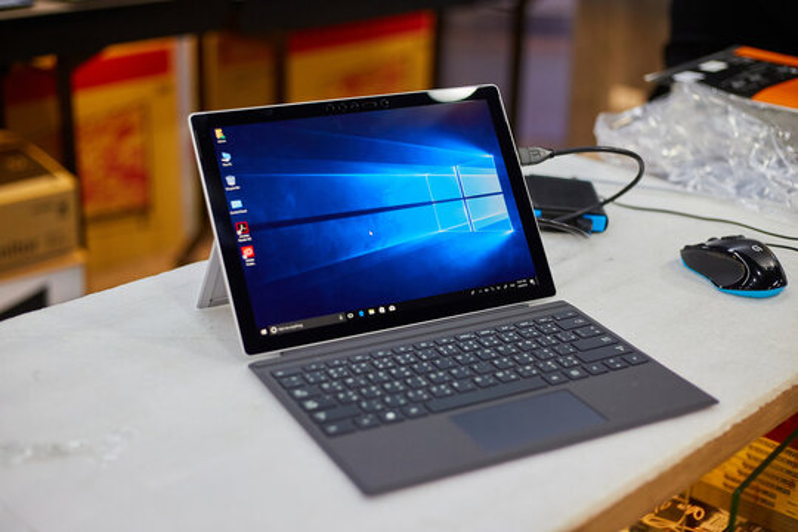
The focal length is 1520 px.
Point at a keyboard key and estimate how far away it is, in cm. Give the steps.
Pixel: (485, 395)
Endpoints: (427, 408), (544, 382)
Apparent span = sqrt((544 - 427)**2 + (408 - 382)**2) = 120 px
True span ~ 9.2 cm
Distance from the camera = focal length * true span / apparent span = 1520 * 9.2 / 120 = 116.5 cm
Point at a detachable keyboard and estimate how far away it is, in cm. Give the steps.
Pixel: (451, 371)
Endpoints: (291, 398), (646, 356)
Apparent span = sqrt((646 - 291)**2 + (398 - 356)**2) = 357 px
True span ~ 28.2 cm
Distance from the camera = focal length * true span / apparent span = 1520 * 28.2 / 357 = 120.1 cm
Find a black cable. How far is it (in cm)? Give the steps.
Pixel: (587, 149)
Endpoints: (519, 158), (639, 181)
Apparent span = sqrt((639 - 519)**2 + (181 - 158)**2) = 122 px
True span ~ 11.7 cm
Distance from the camera = focal length * true span / apparent span = 1520 * 11.7 / 122 = 145.8 cm
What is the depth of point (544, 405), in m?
1.17
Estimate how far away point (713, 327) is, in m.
1.30
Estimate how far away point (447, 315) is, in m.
1.28
